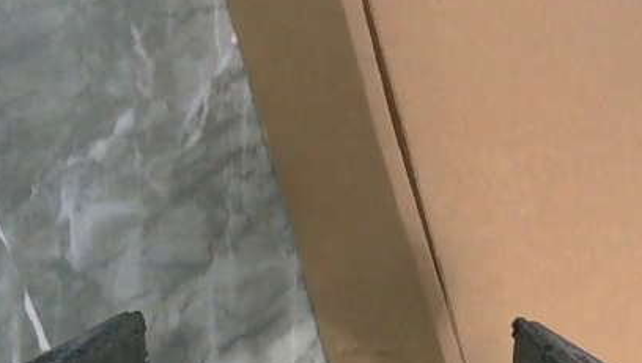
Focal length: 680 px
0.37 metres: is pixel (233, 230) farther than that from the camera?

no

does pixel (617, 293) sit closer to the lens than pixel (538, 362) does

no

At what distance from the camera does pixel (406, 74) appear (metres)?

0.174 metres

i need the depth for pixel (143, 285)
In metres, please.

0.194 metres

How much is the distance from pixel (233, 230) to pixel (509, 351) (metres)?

0.090 metres

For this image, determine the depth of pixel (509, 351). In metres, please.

0.181 metres

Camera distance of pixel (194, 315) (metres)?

0.201 metres

